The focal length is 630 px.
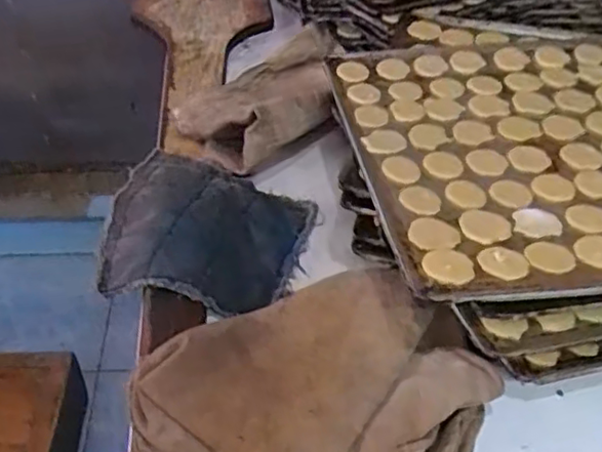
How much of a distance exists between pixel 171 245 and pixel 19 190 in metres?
1.046

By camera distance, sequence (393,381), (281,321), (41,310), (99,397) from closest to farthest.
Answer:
(393,381) → (281,321) → (99,397) → (41,310)

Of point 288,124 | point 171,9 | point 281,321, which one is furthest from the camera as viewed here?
point 171,9

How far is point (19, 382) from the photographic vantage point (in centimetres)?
115.0

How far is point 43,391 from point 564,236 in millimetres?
1004

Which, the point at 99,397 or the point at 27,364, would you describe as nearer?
the point at 27,364

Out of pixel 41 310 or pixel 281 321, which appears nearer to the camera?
pixel 281 321

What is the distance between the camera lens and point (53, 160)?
1.432 m

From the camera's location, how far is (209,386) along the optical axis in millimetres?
430

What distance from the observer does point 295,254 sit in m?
0.571

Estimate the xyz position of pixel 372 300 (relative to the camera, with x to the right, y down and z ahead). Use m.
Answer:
(0.055, 0.059, 0.499)

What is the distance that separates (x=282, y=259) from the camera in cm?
56.2

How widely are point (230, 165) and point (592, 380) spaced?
365 millimetres

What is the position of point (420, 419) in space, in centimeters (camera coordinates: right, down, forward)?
(7.7, 12.7, 41.3)

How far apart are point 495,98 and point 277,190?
219 mm

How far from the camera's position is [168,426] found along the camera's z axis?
0.406 m

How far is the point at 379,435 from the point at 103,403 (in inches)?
40.68

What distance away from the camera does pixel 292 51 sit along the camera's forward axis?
745 millimetres

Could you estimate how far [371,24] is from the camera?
2.553 ft

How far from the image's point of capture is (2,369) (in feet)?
3.809

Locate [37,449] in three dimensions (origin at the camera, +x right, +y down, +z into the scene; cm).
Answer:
(-46.0, 38.9, 103.1)

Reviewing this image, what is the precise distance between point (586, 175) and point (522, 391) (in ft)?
0.565

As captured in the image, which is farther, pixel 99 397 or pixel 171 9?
pixel 99 397
